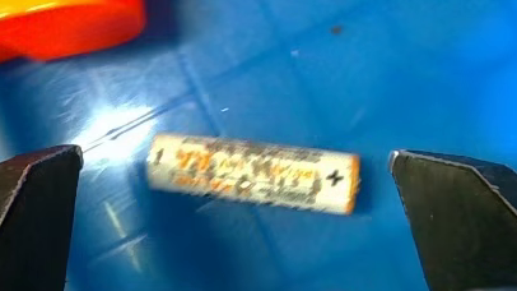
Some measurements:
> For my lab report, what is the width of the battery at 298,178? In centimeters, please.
1.2 centimetres.
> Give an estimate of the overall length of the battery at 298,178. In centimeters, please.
4.4 centimetres.
